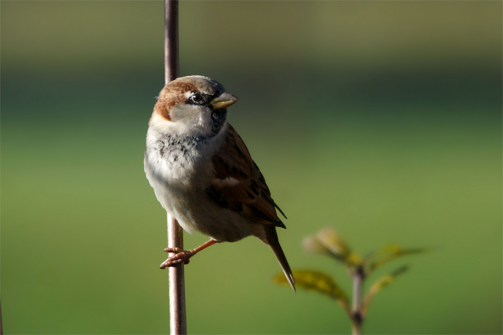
(1) How far is the house sparrow at <207, 171> from me, looking through this camera? Roughly is fine. Say it as you would aloud.
Solution: Forty centimetres.
(2) Now find how far the house sparrow at <207, 171> is from pixel <216, 228>. Roughly is fine. Say it as you would aloud.
Solution: Four centimetres.
(3) What's the range from the camera to pixel <160, 120>? Roughly is fine. Say it as you would aloud.
Solution: Thirty-nine centimetres.
(4) Please report the distance between the lens and pixel <182, 105>. Roughly is fine. Say it as you would aloud.
Solution: Thirty-eight centimetres.
(5) Check whether the distance from the camera to pixel <175, 104> exceeds 30 centimetres. (Y/N)
Solution: Y.
